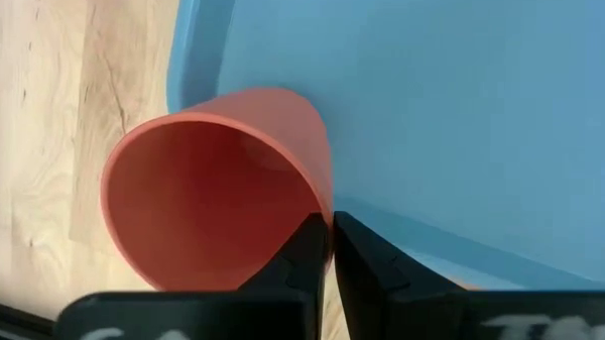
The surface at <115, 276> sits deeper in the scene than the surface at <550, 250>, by 4.0 cm.
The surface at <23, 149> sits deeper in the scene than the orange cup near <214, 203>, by 7.0 cm.
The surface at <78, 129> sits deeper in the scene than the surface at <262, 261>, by 8.2 cm.
